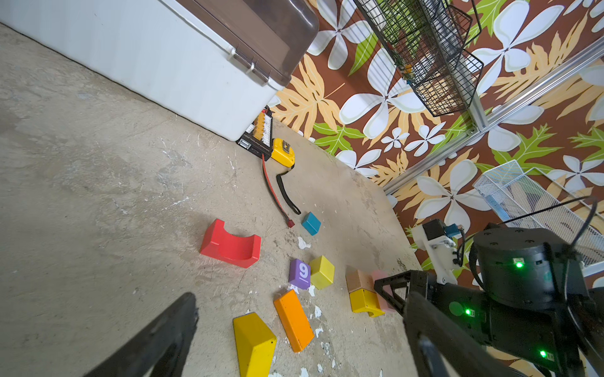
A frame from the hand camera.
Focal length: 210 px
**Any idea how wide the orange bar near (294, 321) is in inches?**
about 1.2 inches

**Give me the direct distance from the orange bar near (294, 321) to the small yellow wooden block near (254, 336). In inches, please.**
about 2.5 inches

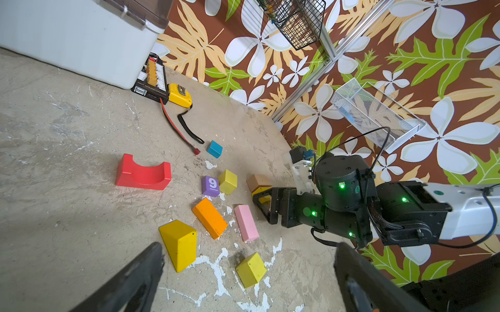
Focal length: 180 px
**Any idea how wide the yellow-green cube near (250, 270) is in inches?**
about 1.6 inches

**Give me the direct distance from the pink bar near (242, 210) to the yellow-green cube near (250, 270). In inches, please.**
about 3.9 inches

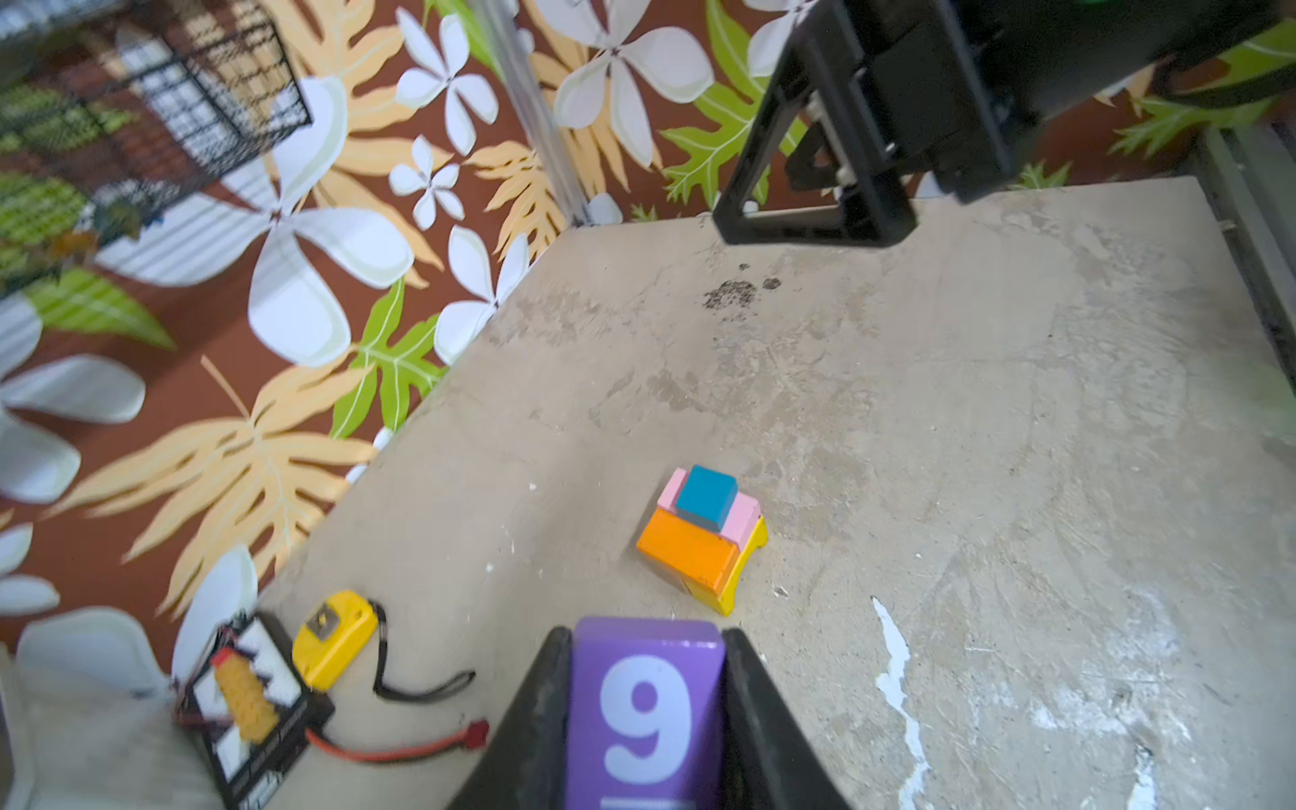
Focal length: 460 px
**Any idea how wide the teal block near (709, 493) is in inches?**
about 1.2 inches

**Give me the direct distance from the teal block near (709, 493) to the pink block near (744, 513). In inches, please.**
about 1.0 inches

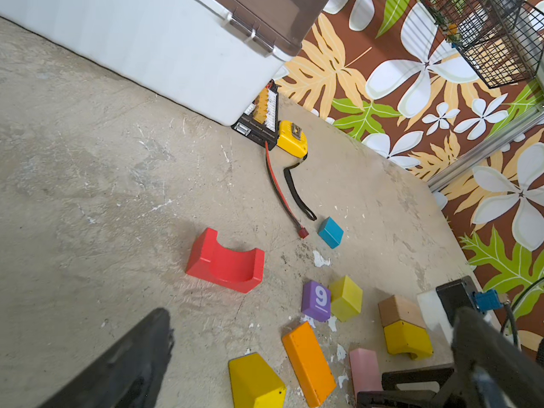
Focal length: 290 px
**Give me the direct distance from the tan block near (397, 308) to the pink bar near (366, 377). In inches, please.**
about 3.9 inches

